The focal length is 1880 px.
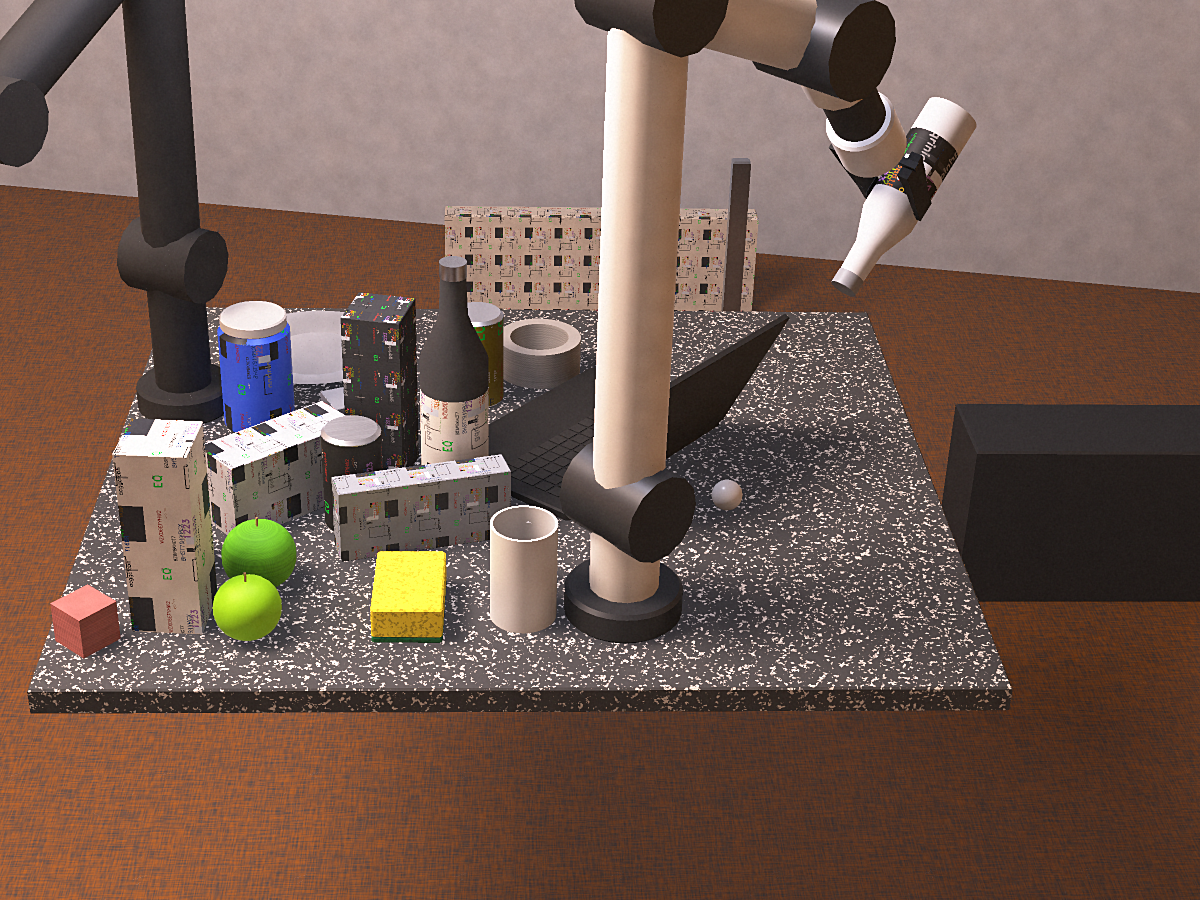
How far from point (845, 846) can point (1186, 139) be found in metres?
2.345

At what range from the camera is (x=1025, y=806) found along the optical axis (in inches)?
116.05

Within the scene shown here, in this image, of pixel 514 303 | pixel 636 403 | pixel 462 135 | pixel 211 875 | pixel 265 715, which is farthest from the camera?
pixel 462 135

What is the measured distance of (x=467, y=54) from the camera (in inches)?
183.43

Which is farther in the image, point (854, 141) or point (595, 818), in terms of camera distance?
point (595, 818)

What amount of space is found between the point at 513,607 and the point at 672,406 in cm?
32.5

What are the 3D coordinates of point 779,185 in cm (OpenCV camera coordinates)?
(44.9, -66.1, 469.8)

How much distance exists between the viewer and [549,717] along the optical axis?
10.197 ft

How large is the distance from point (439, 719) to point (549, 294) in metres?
1.563

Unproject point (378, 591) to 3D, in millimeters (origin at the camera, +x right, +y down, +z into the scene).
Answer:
(-227, 145, 1927)

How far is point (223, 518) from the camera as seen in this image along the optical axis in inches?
81.87

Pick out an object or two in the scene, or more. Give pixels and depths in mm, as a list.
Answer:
- box (268, 469): 2064 mm

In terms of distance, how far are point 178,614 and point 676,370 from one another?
32.08 inches

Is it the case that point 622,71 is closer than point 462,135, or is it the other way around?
point 622,71

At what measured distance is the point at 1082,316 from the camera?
14.840ft

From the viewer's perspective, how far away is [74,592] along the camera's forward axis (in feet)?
6.236

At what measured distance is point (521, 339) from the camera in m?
2.469

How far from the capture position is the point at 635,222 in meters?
1.725
